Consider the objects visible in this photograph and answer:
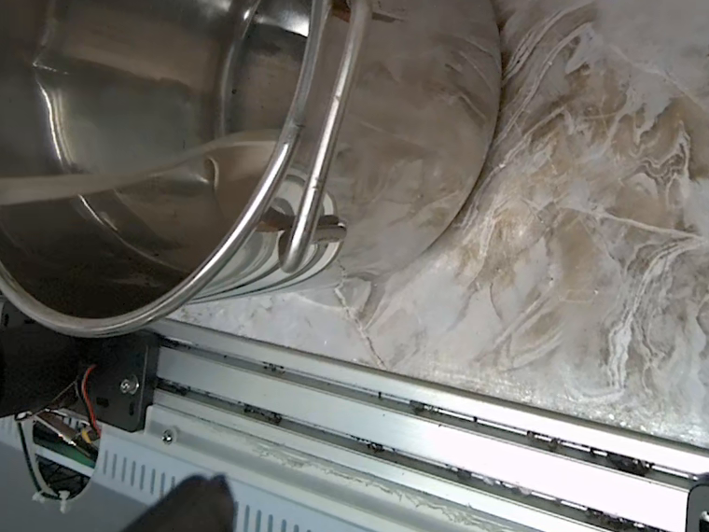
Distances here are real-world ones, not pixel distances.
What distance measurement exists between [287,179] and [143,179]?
19.6cm

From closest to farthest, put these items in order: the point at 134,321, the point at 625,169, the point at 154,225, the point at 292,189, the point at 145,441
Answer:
the point at 292,189
the point at 134,321
the point at 625,169
the point at 154,225
the point at 145,441

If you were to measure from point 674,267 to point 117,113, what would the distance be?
0.351 meters

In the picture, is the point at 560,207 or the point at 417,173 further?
the point at 560,207

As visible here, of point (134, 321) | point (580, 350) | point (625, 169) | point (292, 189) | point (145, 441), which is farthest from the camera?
point (145, 441)

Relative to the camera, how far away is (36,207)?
0.382 meters

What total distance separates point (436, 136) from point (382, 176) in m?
0.038

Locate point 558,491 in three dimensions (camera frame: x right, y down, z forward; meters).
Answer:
(0.115, 0.117, 0.358)

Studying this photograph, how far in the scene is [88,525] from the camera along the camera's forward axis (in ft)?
2.048

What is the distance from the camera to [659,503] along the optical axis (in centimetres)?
32.1

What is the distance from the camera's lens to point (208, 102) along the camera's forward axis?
484 millimetres

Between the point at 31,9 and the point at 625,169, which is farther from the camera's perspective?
the point at 31,9

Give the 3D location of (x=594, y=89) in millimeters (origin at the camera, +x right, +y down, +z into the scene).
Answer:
(135, -93, 330)

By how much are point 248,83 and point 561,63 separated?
242 mm

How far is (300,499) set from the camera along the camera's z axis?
477 mm

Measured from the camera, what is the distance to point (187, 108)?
0.472 m

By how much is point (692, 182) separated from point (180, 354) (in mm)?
408

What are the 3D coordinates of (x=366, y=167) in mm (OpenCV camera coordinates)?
(6, -41, 281)

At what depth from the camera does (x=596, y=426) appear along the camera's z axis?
13.46 inches

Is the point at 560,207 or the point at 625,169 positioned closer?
the point at 625,169

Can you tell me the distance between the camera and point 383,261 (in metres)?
0.371

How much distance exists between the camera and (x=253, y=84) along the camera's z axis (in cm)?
48.6

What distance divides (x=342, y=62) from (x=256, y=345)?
11.87 inches
